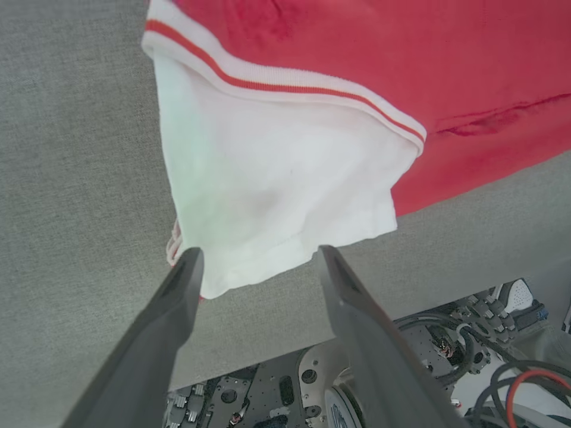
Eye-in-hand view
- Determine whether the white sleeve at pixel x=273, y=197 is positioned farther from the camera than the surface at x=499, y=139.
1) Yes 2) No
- 2
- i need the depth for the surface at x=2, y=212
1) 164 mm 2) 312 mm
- 1
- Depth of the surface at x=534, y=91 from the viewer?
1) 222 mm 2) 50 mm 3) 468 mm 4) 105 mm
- 1
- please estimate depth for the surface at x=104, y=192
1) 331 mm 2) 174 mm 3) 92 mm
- 2
